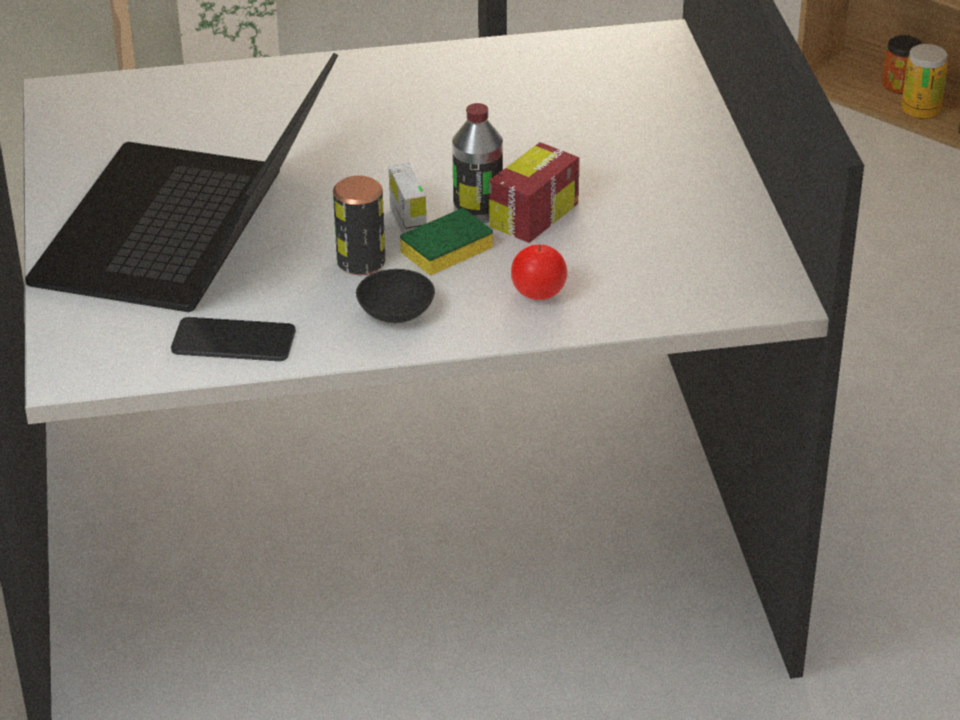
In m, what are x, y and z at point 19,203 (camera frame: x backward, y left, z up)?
(-4.284, 0.894, 0.304)

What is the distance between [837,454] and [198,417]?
108.3cm

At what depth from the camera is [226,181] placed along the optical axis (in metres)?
3.12

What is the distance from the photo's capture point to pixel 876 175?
4339 mm

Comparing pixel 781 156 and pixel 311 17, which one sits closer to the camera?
pixel 781 156

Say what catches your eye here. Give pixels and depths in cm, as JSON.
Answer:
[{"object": "box", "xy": [534, 192], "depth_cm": 297.6}, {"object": "laptop", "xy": [162, 221], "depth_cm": 304.3}]

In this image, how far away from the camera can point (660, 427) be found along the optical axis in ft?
12.27

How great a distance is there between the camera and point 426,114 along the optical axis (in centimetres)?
328.0

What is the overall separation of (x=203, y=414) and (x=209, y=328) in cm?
93.5

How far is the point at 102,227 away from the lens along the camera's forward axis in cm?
303.4

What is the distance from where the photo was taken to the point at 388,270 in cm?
291.7

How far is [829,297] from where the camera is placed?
286.4cm

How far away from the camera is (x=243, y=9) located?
441.8 cm

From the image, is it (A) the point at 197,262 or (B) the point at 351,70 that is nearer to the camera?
(A) the point at 197,262

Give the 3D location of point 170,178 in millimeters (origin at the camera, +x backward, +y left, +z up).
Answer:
(-3126, 438, 257)

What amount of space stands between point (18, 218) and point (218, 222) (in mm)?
1317

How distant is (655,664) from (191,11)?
5.890 feet

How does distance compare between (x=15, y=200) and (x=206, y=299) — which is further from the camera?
(x=15, y=200)
